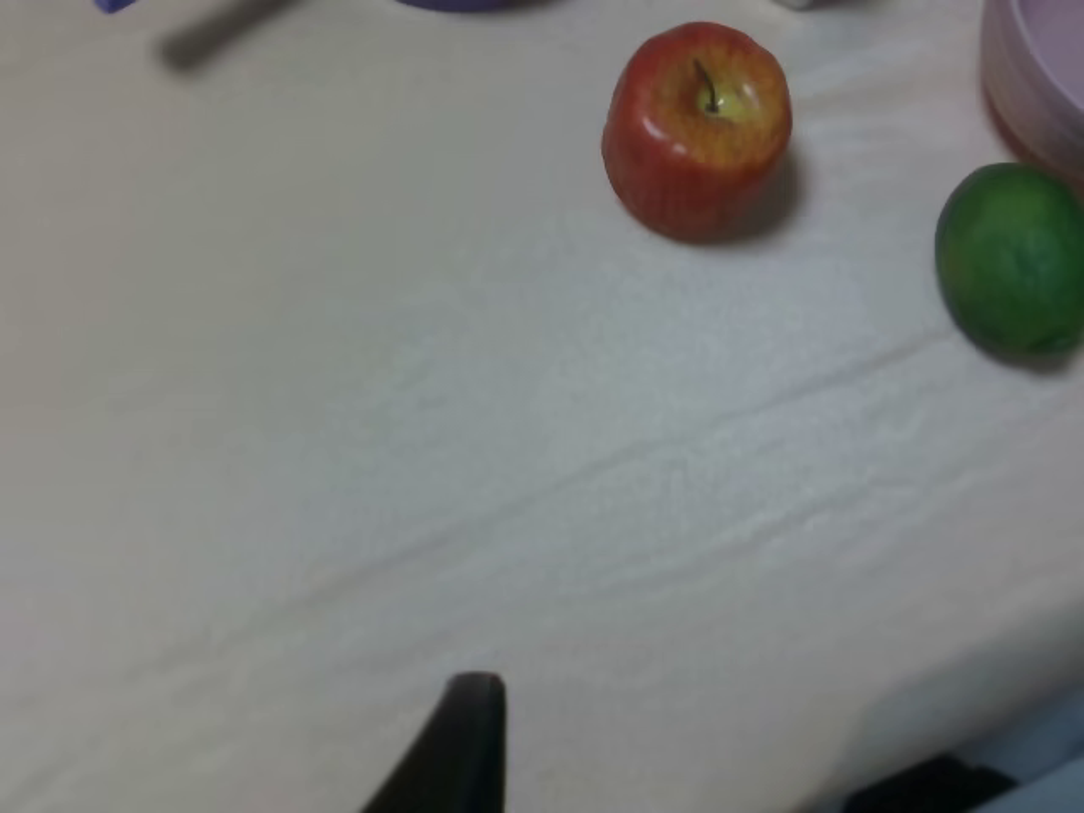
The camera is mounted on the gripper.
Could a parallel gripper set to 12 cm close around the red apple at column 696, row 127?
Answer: Yes
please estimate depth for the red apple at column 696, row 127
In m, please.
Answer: 0.384 m
